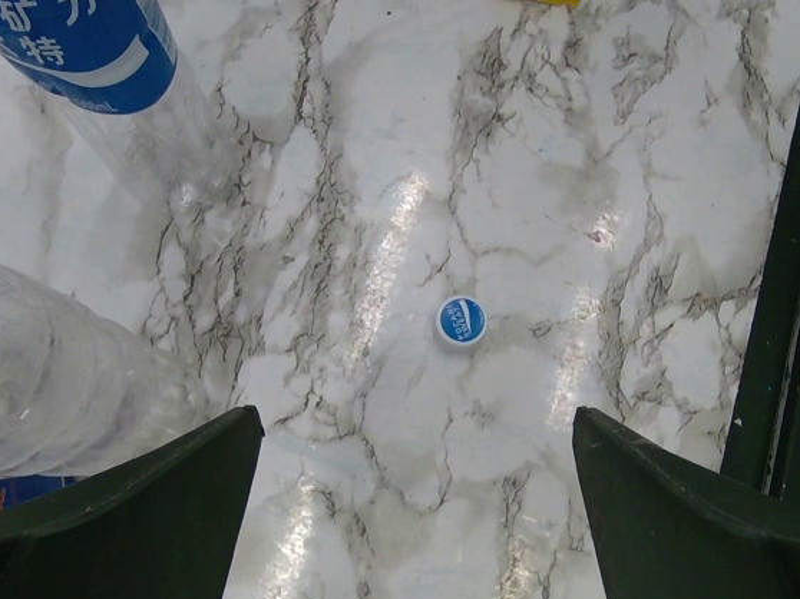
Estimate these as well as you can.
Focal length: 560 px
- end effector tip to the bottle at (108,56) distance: 17.5 cm.
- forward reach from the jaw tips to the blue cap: 12.8 cm.
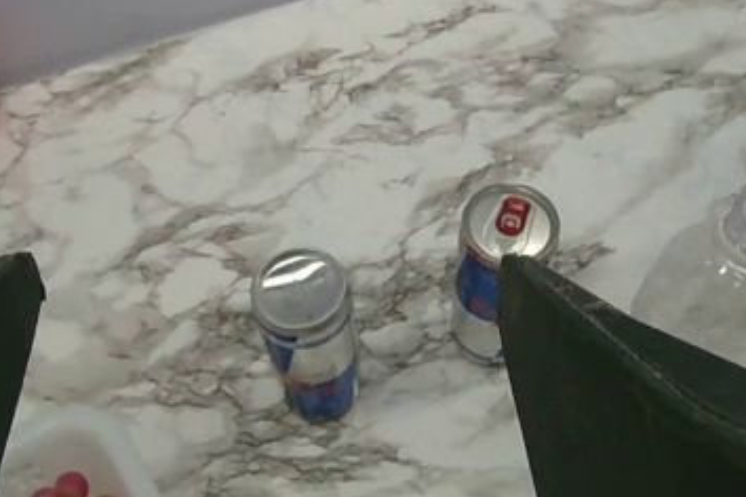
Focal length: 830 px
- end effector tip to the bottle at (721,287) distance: 28.6 cm.
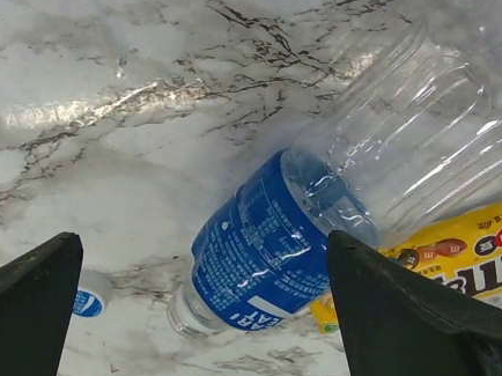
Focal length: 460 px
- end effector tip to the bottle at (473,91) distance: 14.3 cm.
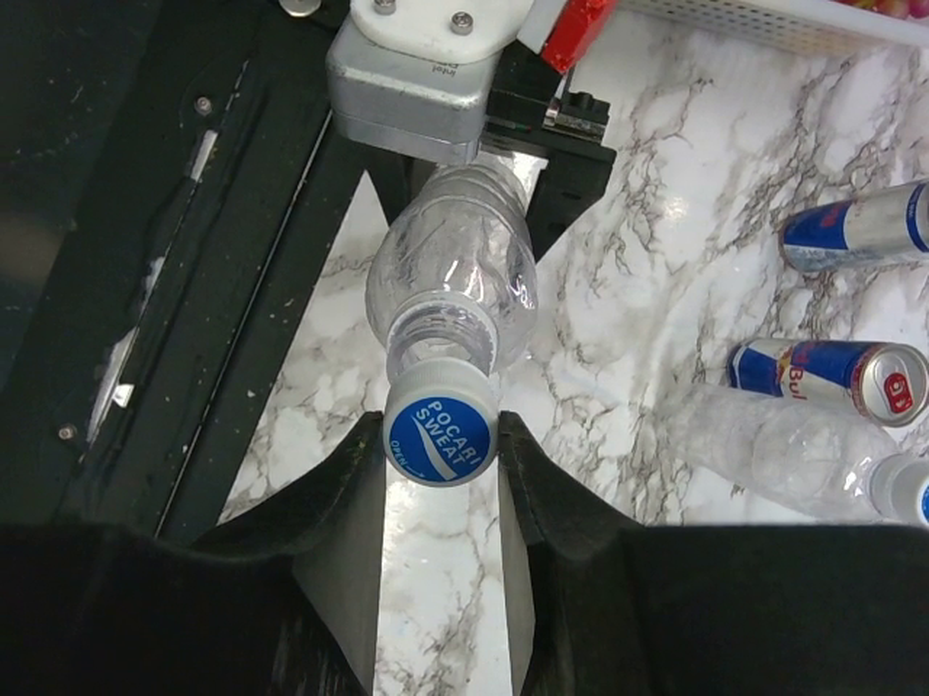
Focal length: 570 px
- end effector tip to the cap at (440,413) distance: 1.7 cm.
